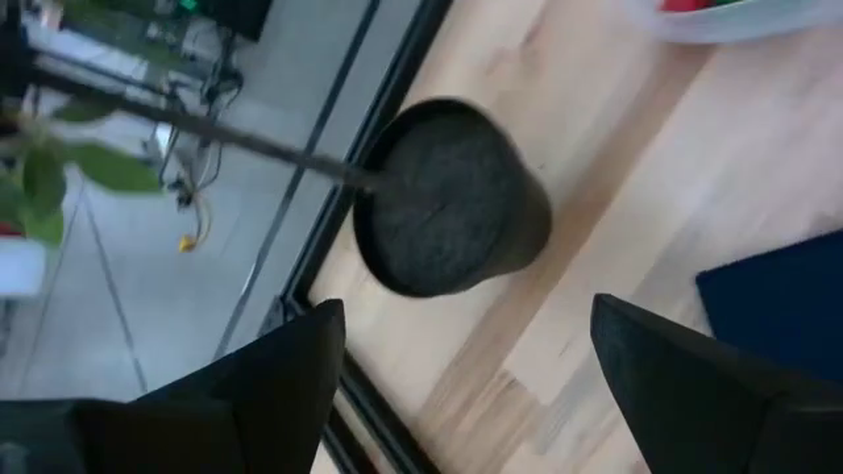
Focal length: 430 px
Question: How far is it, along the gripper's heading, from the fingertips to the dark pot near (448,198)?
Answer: 6.3 in.

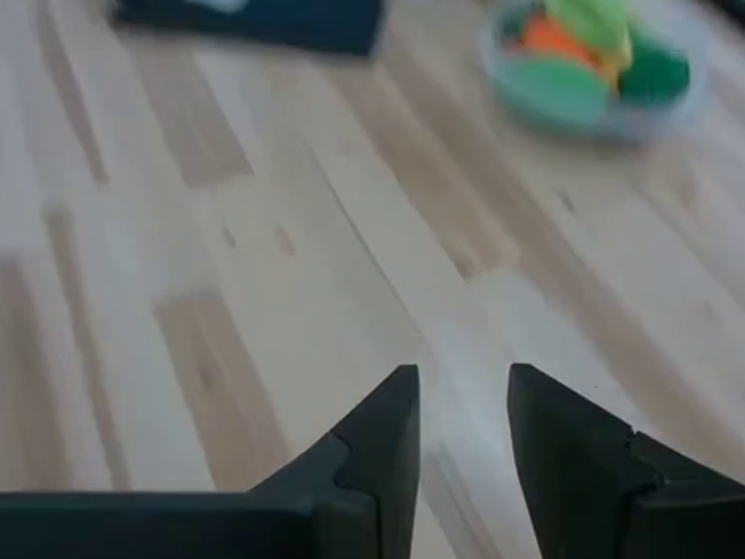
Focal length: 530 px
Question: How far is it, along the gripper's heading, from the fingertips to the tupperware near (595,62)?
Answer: 13.8 in.

